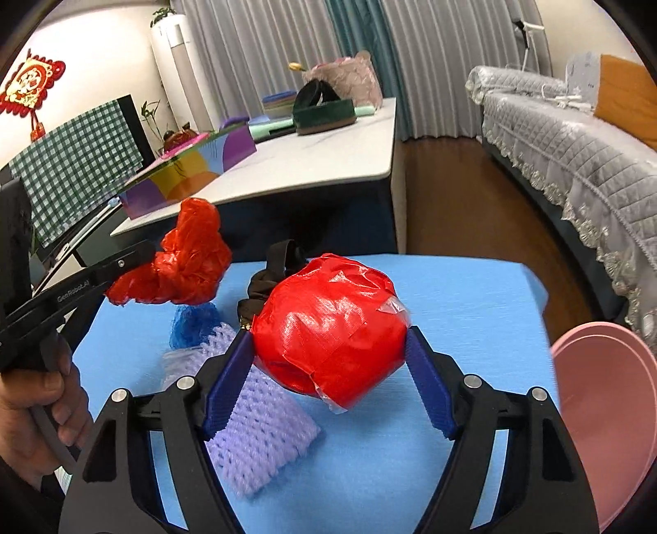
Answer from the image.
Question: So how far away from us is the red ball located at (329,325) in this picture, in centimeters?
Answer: That's 10.8 centimeters.

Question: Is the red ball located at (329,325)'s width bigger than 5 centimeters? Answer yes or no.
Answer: Yes

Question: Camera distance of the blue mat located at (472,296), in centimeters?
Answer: Close to 20.6 centimeters.

